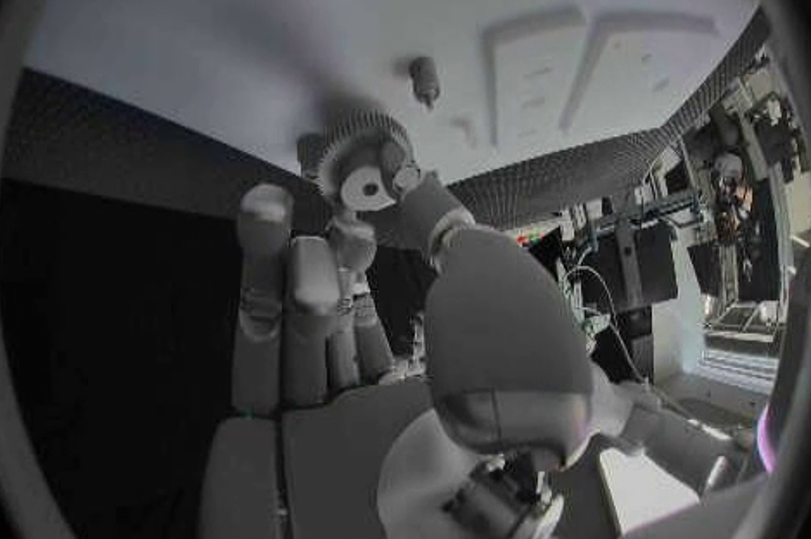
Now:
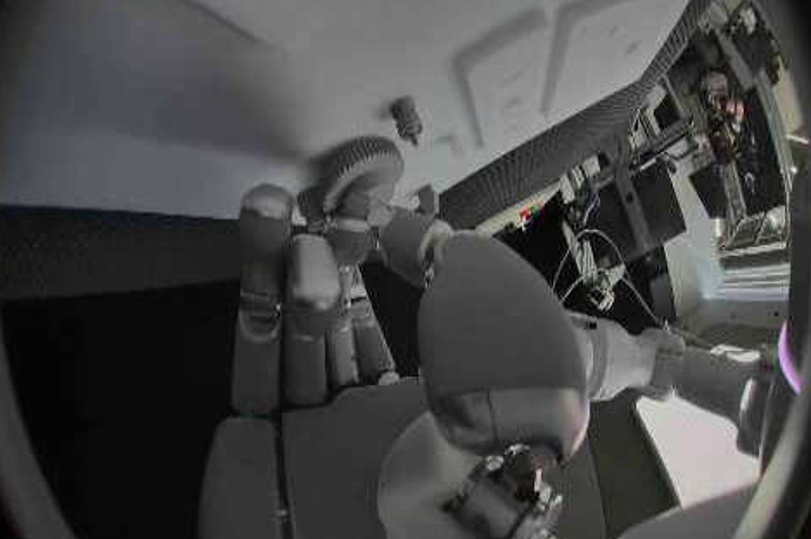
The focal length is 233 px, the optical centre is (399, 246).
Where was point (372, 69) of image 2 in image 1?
[400, 14]
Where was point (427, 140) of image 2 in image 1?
[442, 117]
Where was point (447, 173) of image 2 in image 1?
[455, 165]
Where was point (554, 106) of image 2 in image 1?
[574, 124]
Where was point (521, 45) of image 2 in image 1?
[553, 39]
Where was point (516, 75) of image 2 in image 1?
[543, 71]
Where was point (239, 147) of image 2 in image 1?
[248, 61]
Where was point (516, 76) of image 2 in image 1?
[543, 73]
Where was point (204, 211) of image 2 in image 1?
[201, 127]
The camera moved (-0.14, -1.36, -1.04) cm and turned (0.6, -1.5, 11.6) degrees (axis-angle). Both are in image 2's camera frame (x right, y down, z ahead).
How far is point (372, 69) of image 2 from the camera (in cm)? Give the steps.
In image 1: (400, 14)
Lens distortion: too large to triangulate
Estimated depth ~ 9.0 cm
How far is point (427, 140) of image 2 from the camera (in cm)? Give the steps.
In image 1: (442, 117)
Lens distortion: too large to triangulate
Estimated depth ~ 16.1 cm
